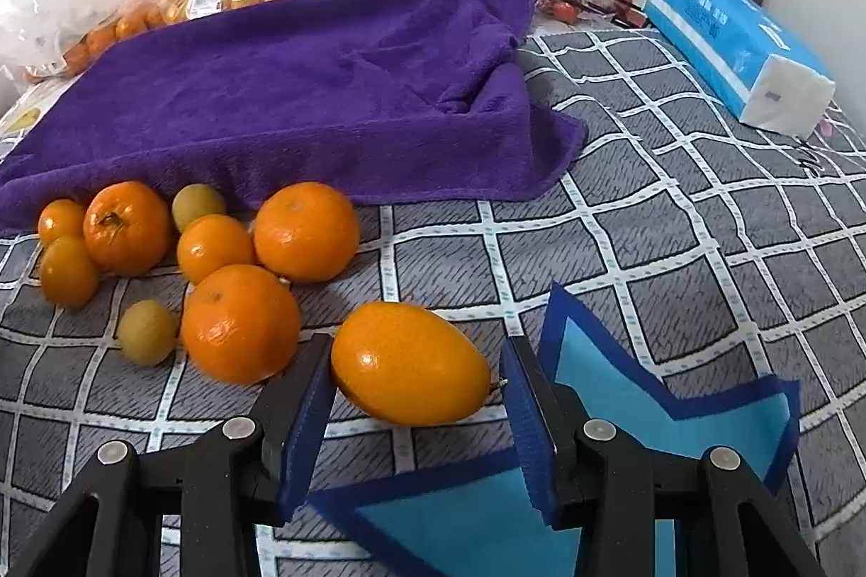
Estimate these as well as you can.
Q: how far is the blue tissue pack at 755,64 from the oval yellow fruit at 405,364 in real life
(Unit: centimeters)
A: 25.5 cm
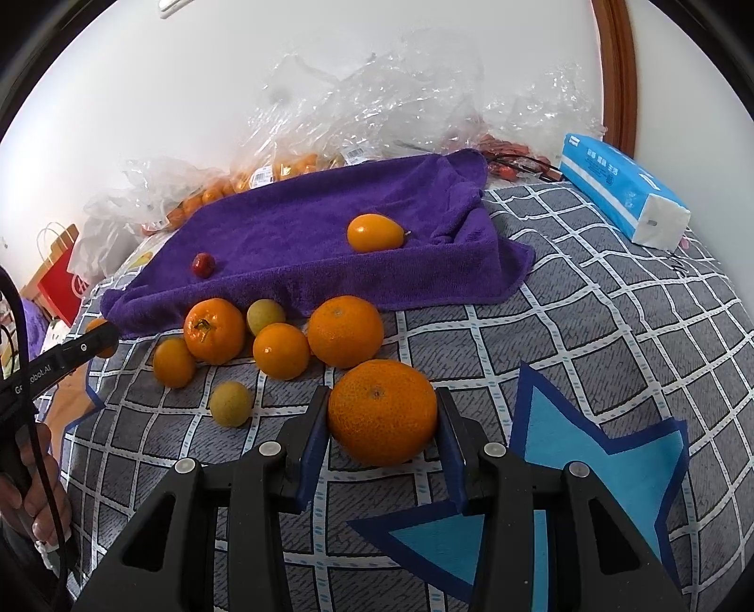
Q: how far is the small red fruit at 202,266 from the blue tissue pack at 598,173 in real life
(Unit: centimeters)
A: 40.4 cm
